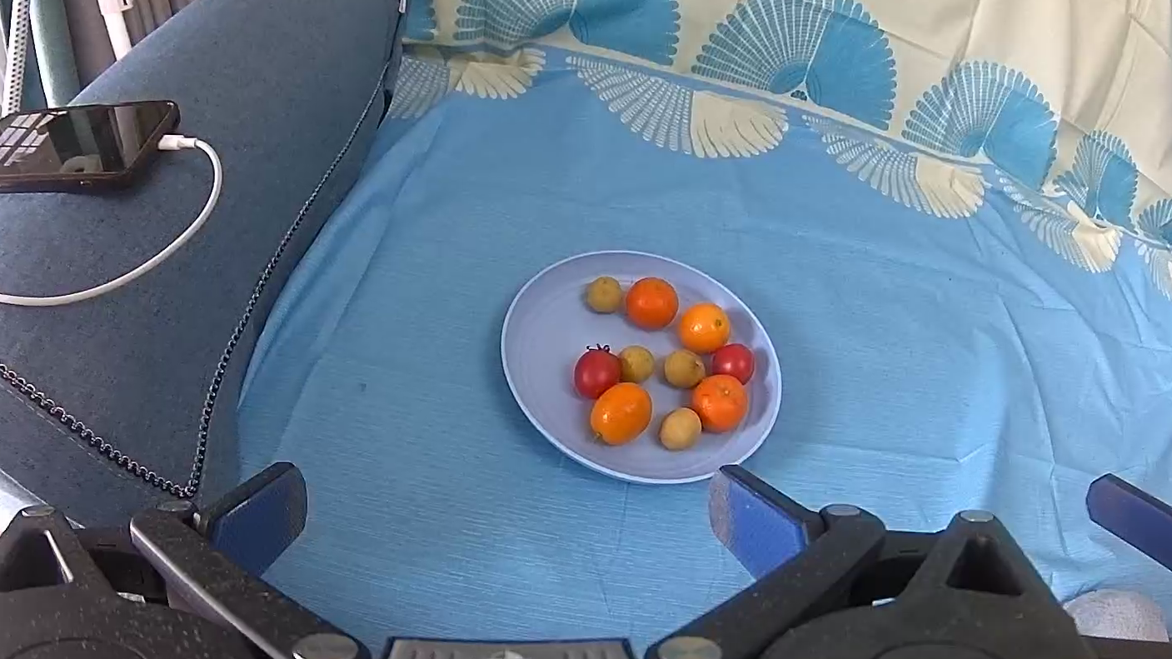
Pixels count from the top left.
Trading the positions of the tomato seen at (623, 411) and the phone, which of them, the phone or the tomato seen at (623, 411), moves to the left? Answer: the tomato
Which side of the phone is the midpoint between the phone and the tomato seen at (623, 411), left or right? Answer: right
From a fixed spot the same distance from both, which of the tomato seen at (623, 411) or the plate seen at (550, 325) would need less zoom to fill the frame? Answer: the plate
